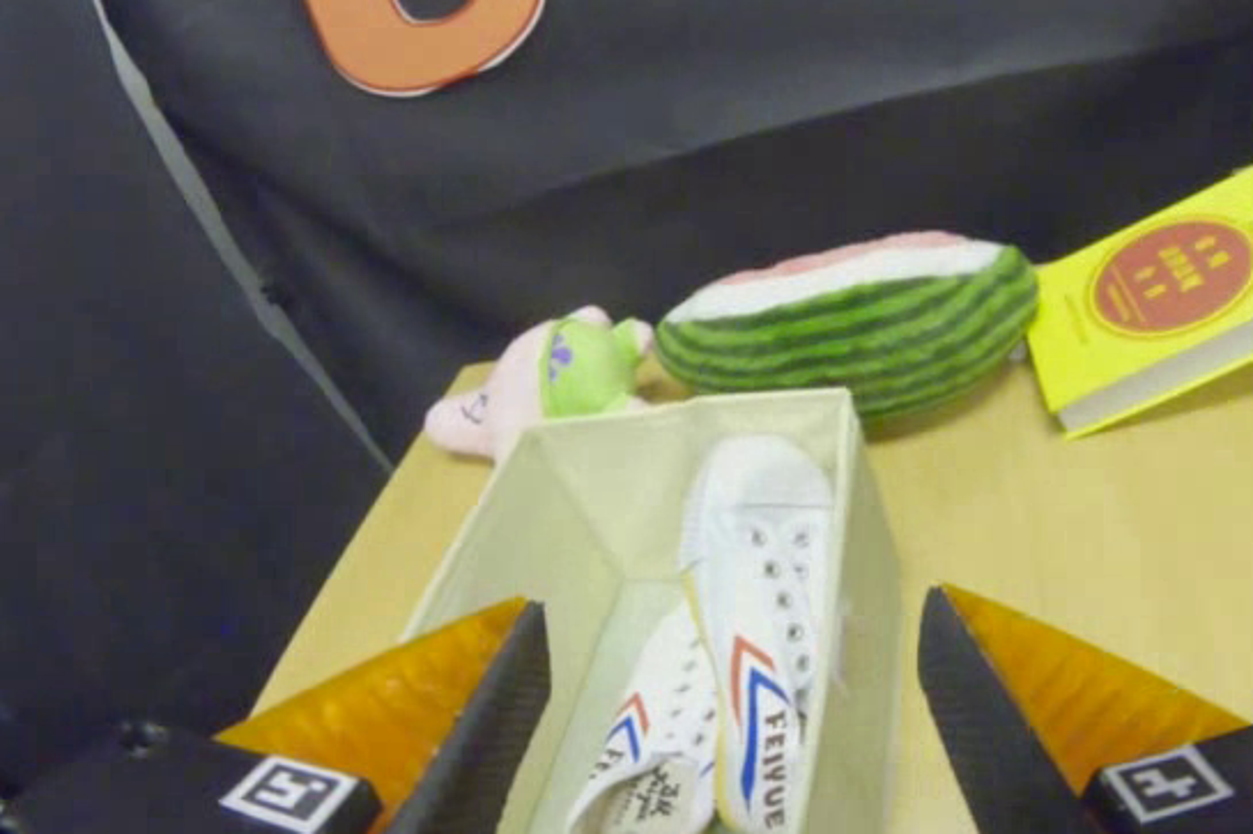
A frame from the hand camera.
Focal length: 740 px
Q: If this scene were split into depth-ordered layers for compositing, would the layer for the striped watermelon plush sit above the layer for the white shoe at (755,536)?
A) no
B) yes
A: A) no
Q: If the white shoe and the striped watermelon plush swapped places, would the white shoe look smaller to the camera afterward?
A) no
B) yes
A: B) yes
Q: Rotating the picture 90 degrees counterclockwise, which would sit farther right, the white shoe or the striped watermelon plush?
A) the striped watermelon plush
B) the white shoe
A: B) the white shoe
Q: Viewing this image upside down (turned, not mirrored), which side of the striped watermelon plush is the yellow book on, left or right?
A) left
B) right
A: A) left
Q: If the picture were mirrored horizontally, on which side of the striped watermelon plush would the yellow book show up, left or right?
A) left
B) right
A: A) left
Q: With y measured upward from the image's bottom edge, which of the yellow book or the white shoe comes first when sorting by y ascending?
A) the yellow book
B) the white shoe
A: B) the white shoe
